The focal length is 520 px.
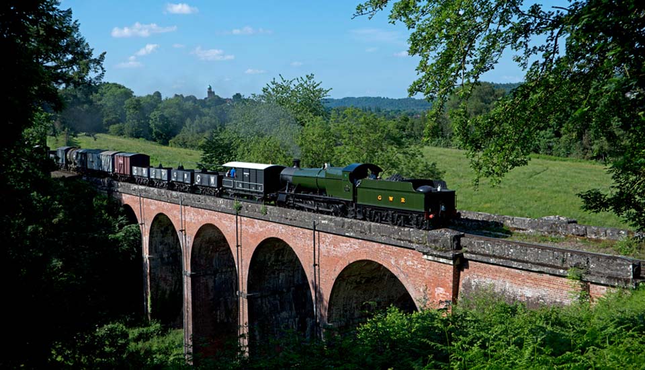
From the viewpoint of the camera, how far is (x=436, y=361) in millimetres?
7547

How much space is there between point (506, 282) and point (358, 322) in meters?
7.24

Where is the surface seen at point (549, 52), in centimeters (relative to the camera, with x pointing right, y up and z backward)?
(383, 223, -881)

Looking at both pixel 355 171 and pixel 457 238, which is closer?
pixel 457 238

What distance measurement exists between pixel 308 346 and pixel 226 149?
39.0 m

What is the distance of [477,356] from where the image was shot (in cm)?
722

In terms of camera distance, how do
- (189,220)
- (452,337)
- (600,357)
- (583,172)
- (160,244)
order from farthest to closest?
(583,172) > (160,244) > (189,220) > (452,337) > (600,357)

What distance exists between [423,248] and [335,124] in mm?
22045

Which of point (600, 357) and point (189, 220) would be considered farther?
point (189, 220)

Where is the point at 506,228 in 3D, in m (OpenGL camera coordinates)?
(6.36, -1.50, -18.05)

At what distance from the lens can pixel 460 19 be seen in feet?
28.7

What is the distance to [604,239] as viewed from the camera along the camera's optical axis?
1562 centimetres

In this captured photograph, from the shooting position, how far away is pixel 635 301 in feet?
32.3

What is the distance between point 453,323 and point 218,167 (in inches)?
1449

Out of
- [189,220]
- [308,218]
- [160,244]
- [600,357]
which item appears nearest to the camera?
[600,357]

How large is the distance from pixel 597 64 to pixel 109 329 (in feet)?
34.1

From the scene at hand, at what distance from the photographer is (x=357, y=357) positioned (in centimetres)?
862

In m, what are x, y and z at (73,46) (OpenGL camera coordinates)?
(-16.15, 8.96, -33.84)

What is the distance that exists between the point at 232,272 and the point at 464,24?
21.2 m

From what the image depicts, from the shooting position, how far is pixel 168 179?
1212 inches

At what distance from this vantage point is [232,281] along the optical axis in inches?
1077

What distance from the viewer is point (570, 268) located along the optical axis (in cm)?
1155
